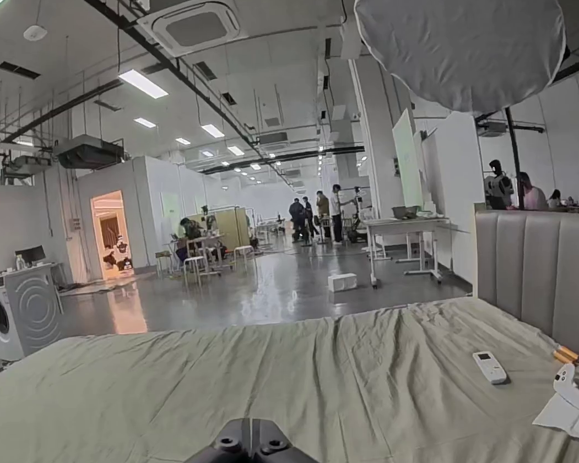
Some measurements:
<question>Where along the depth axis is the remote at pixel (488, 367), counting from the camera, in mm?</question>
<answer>608 mm</answer>
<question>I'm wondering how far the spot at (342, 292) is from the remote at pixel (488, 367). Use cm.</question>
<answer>289.1 cm</answer>
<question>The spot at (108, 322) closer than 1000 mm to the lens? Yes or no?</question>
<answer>no</answer>
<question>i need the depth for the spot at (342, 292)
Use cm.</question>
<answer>347.1 cm</answer>
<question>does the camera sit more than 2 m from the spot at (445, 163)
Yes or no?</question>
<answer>yes</answer>
